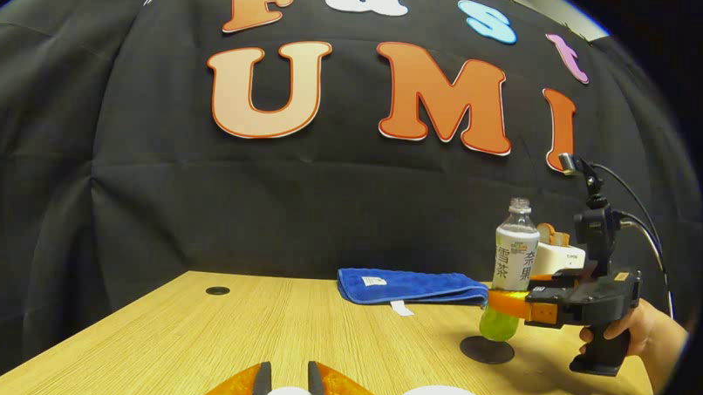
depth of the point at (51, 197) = 34.0 centimeters
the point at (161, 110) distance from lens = 55.0 centimeters
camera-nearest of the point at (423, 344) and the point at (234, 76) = the point at (423, 344)
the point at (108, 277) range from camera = 50.7 centimeters
